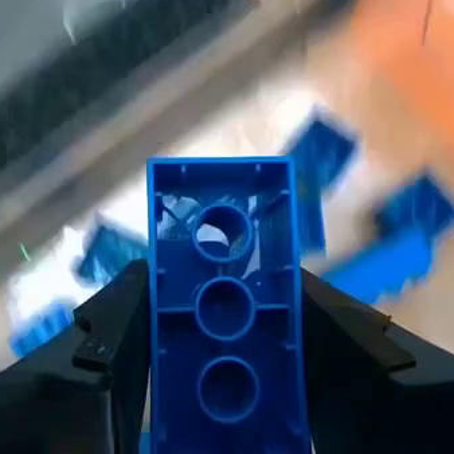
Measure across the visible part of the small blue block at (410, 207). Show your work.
Real size ≈ 2.9 cm
Opposite edges: (398, 190), (431, 238)
Size in the image = √((431 − 398)² + (238 − 190)²) = 58 px
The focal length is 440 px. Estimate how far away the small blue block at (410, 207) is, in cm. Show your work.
Distance = focal length × real size / size in the image = 440 × 2.9 / 58 = 22.0 cm
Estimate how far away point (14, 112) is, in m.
0.248
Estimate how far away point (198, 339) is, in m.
0.092
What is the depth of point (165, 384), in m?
0.089
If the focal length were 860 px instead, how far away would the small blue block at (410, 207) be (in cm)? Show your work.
Distance = focal length × real size / size in the image = 860 × 2.9 / 58 = 43.0 cm
